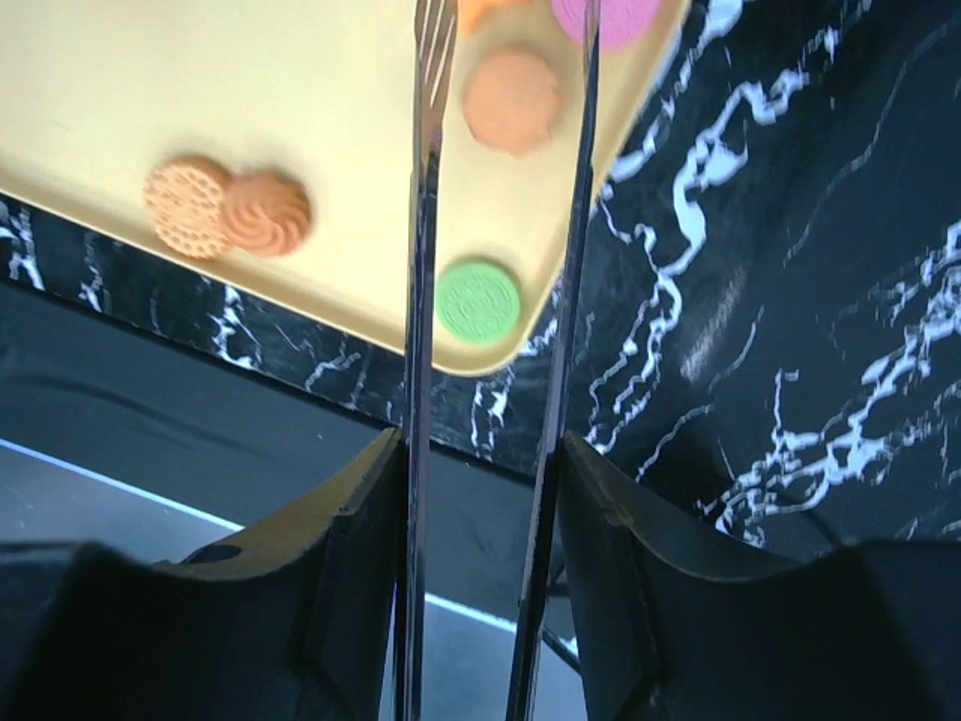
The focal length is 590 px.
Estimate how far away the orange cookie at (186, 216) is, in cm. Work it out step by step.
Real span ≈ 4.7 cm
Edges: (186, 158), (186, 254)
Apparent span = 254 − 158 = 96 px
Distance = focal length × real span / apparent span = 590 × 4.7 / 96 = 28.9 cm
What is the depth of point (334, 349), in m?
0.33
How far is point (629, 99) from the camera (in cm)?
24.7
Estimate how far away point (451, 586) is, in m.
0.41
